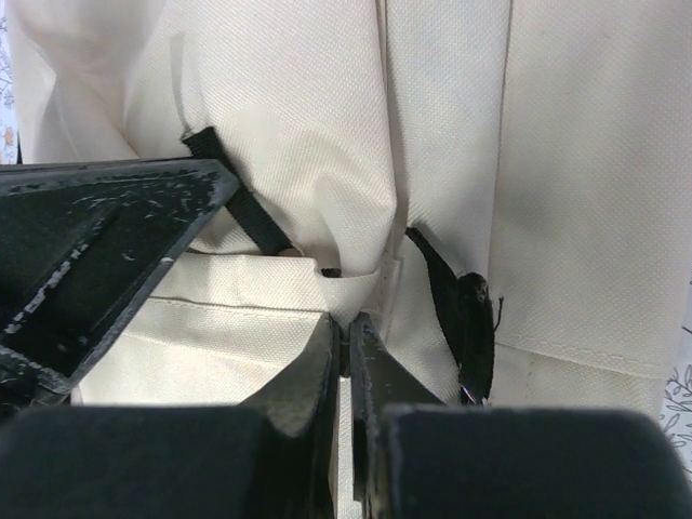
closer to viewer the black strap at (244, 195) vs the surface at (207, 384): The black strap at (244, 195)
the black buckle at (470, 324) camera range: 5.5 inches
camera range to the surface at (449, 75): 5.2 inches
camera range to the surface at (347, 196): 5.5 inches
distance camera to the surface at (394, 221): 5.6 inches
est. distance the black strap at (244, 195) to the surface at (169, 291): 2.0 inches
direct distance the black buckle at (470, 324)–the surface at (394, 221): 1.5 inches
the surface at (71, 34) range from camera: 7.9 inches
